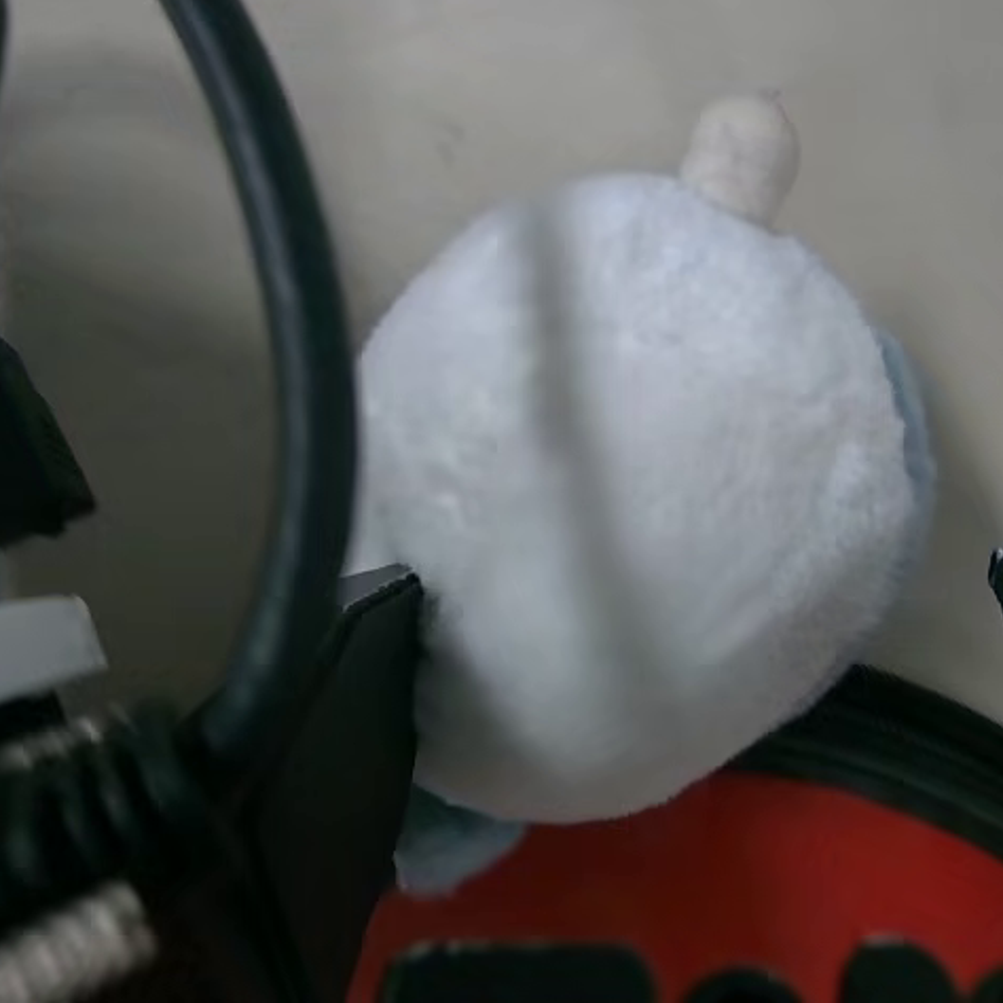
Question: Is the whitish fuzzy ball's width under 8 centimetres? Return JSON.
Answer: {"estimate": true}

